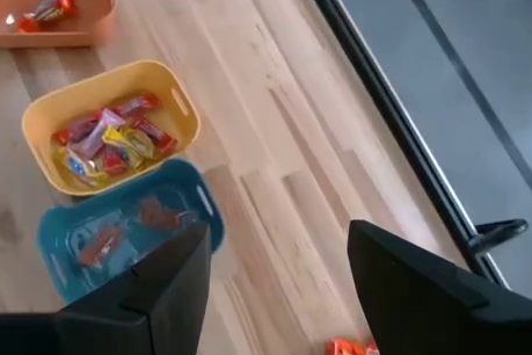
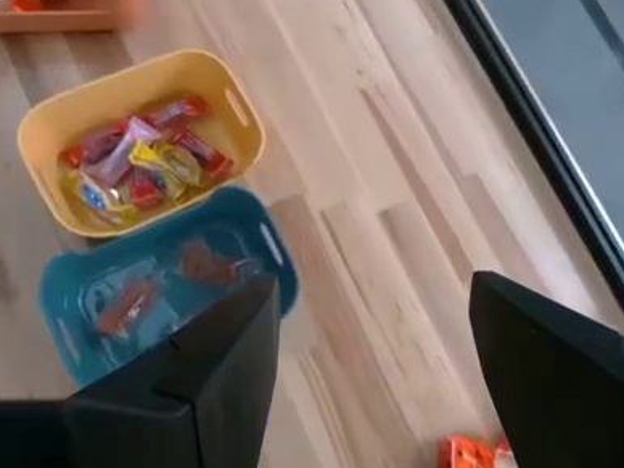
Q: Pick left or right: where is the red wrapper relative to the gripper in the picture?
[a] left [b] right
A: a
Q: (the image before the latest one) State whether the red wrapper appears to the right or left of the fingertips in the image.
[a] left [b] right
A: a
